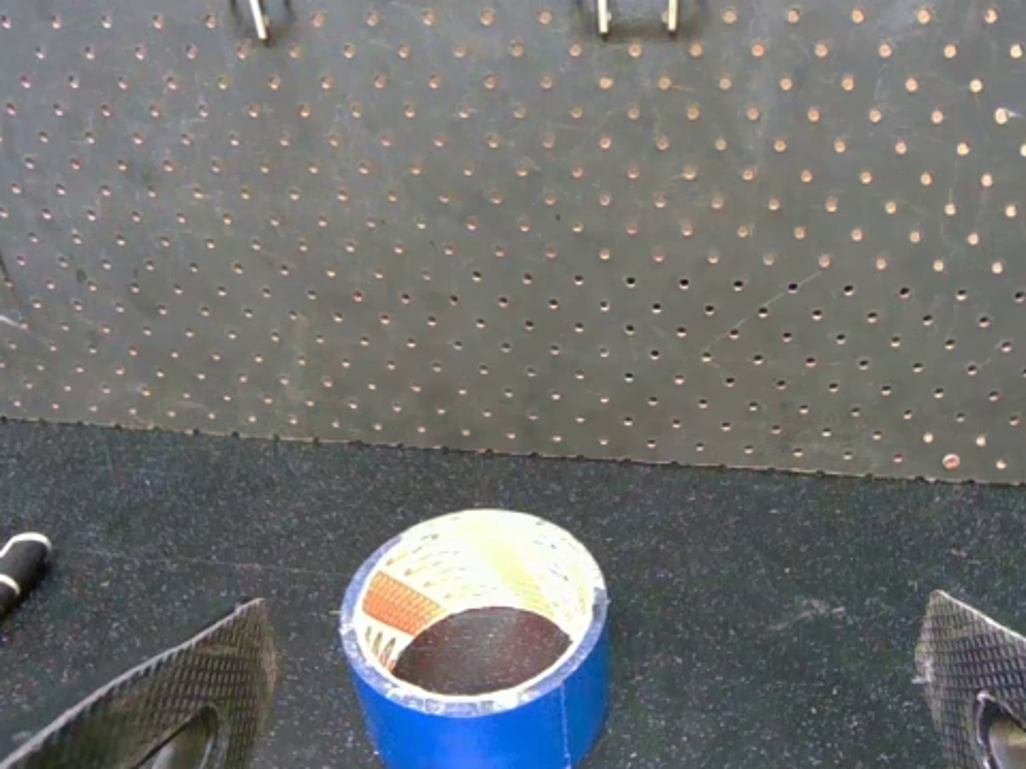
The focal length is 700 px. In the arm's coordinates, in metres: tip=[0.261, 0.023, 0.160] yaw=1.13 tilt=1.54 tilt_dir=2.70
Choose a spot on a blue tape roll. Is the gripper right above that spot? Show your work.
Blue tape roll: at (477, 639)
Spot straight below the gripper: below the picture
Gap right in the picture ≈ -0.053 m
Gap up in the picture ≈ 0.123 m
Picture right, in the arm's axes = (cos(yaw), sin(yaw)) = (cos(1.13), sin(1.13)) = (0.427, 0.904)
Picture up, in the arm's axes = (-sin(yaw), cos(yaw)) = (-0.904, 0.427)
Move = gap right × picture right + gap up × picture up = -0.053 × (0.427, 0.904) + 0.123 × (-0.904, 0.427) = (-0.134, 0.005) m
New position = tip + move = (0.261, 0.023) + (-0.134, 0.005) = (0.127, 0.028) m
Length of the move = √((-0.134)² + 0.005²) = 0.134 m
Lined up (within 0.02 m)? 0.134 ≥ 0.02, so no
